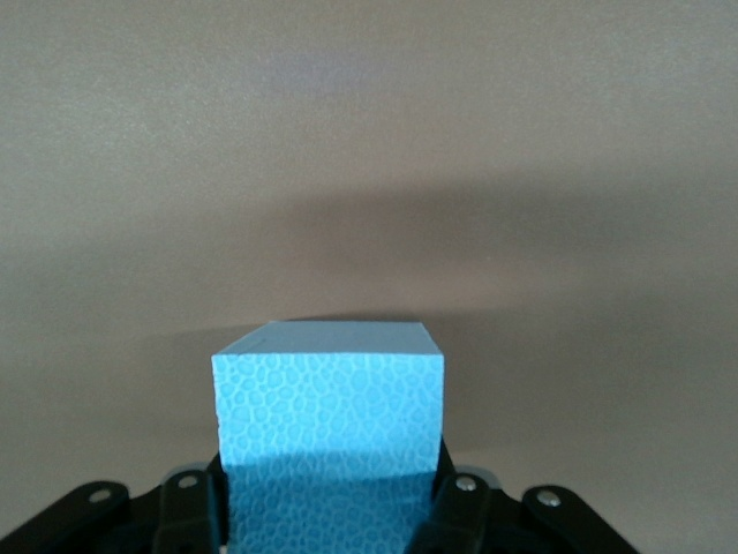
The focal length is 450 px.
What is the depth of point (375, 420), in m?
0.11
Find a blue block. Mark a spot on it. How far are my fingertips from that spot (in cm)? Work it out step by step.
Where the fingertips would meet: at (342, 441), depth ≈ 16.4 cm
Blue block: at (329, 406), depth ≈ 10.9 cm
Forward = object depth − fingertip depth = 10.9 − 16.4 = -5.5 cm
Right of the fingertips ≈ 0.0 cm
Down from the fingertips ≈ -2.9 cm
Straight-line distance = √(forward² + right² + down²) = √((-5.5)² + 0.0² + (-2.9)²) = 6.2 cm
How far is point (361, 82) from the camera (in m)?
0.15
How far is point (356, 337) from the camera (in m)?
0.13
